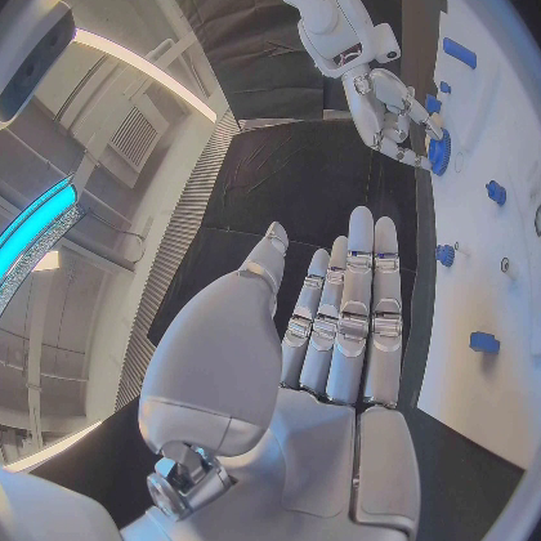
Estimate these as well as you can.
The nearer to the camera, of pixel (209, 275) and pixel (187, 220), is pixel (209, 275).
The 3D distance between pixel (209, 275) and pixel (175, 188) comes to 111 cm.
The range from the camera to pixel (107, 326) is 144 cm.
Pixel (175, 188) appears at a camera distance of 160 cm.
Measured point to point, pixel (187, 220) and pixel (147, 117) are 161 cm apart.
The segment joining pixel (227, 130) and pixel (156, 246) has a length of 115 cm.
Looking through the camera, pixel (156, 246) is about 146 cm away.
